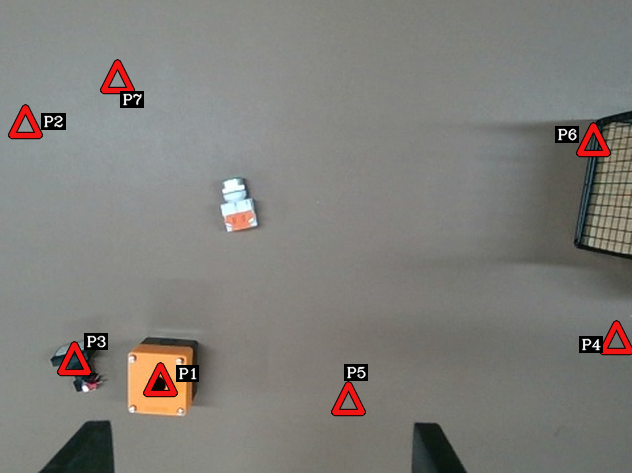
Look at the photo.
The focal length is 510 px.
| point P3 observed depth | 25 in |
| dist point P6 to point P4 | 10 in |
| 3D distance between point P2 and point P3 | 12 in |
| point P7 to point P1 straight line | 15 in |
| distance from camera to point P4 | 26 in |
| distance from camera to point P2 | 25 in |
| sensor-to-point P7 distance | 25 in |
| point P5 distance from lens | 26 in |
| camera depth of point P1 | 24 in |
